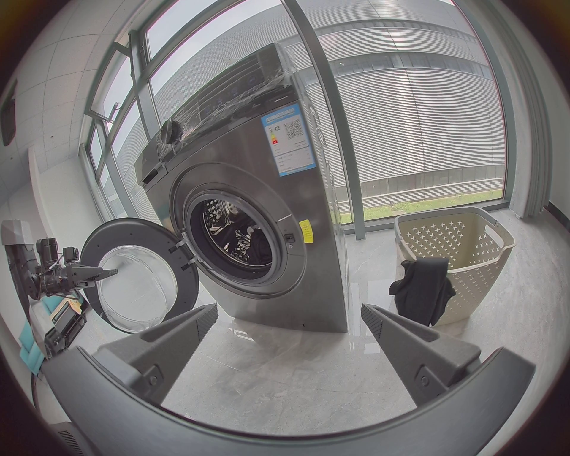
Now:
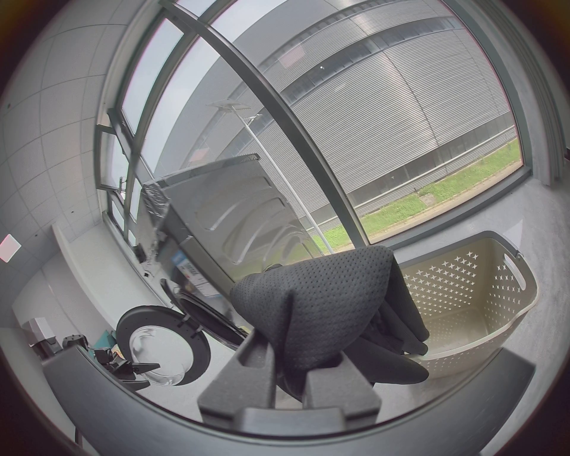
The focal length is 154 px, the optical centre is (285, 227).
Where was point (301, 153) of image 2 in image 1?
[334, 117]
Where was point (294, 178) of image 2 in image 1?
hidden
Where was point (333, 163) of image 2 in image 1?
[355, 136]
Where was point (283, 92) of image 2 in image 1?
[332, 63]
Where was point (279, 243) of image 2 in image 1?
[329, 167]
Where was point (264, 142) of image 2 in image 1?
hidden
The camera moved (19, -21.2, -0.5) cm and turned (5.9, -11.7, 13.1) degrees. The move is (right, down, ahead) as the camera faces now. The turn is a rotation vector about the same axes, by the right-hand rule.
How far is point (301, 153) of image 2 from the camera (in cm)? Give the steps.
Same point in image 1: (334, 117)
Lens distortion: too large to triangulate
Depth by eye ~ 68.8 cm
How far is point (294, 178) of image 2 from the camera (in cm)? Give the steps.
Same point in image 1: hidden, so can't triangulate
Depth by eye ~ 84.3 cm
